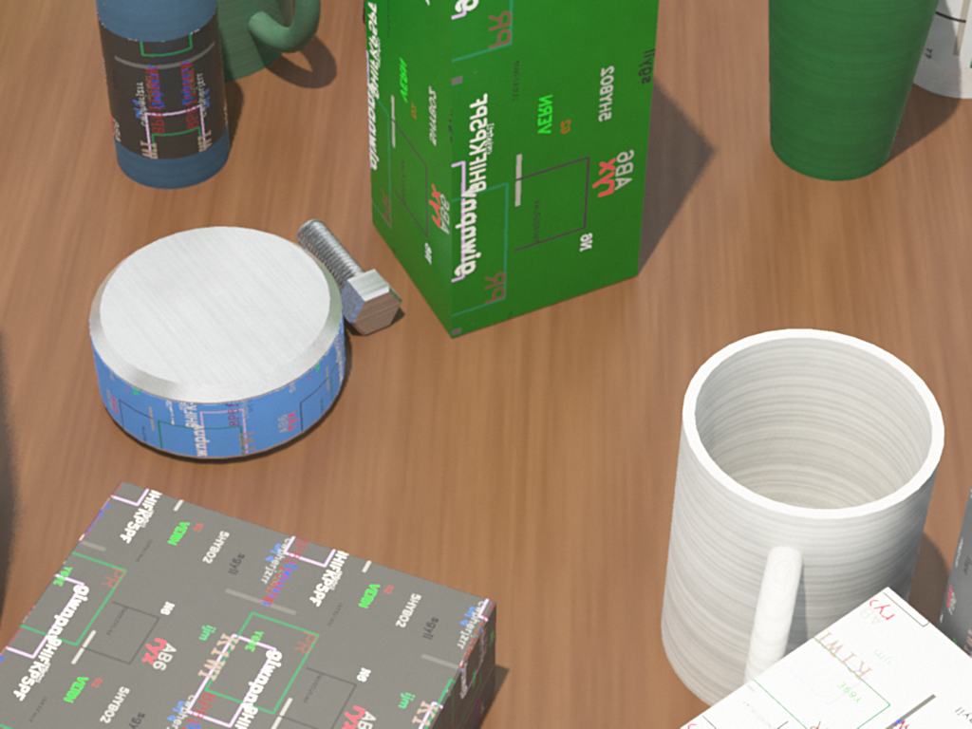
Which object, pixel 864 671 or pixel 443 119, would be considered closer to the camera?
pixel 864 671

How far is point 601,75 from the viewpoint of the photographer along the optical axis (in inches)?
29.81

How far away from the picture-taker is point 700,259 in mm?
841

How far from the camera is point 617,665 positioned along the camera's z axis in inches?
27.94

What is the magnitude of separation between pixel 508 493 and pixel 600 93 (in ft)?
0.447

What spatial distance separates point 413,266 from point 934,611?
22.5 centimetres

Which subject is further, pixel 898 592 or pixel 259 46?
pixel 259 46

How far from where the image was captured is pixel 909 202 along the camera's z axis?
34.03 inches

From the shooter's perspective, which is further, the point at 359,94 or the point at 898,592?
the point at 359,94

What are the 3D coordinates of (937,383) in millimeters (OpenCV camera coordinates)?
(157, 6, 797)

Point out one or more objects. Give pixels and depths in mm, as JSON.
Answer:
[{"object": "bolt", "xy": [352, 282], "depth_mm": 803}, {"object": "mug", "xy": [798, 453], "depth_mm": 710}]

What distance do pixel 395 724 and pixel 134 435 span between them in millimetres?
176

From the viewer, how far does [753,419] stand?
0.696 m

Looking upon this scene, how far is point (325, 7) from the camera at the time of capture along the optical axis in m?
0.947

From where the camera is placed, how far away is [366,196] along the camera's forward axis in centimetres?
86.3

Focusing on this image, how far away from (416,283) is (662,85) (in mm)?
152

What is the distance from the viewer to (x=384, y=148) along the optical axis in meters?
0.811

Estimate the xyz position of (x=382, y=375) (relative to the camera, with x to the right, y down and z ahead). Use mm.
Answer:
(-36, 4, 797)
